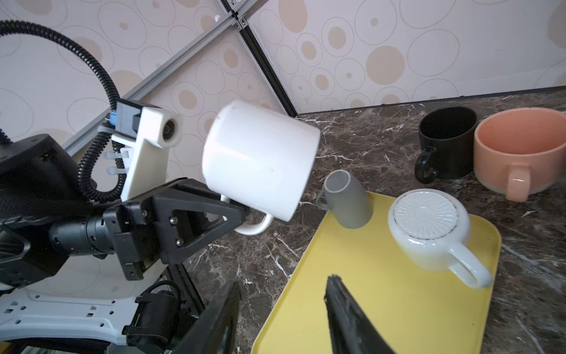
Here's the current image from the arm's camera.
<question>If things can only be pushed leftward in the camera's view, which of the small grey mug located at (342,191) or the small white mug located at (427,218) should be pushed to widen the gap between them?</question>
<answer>The small grey mug</answer>
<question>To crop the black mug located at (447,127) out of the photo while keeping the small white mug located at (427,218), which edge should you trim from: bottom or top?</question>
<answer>Top</answer>
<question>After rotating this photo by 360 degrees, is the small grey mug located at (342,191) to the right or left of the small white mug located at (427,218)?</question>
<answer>Left</answer>
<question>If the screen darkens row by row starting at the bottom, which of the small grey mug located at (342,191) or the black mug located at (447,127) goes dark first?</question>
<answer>The small grey mug</answer>
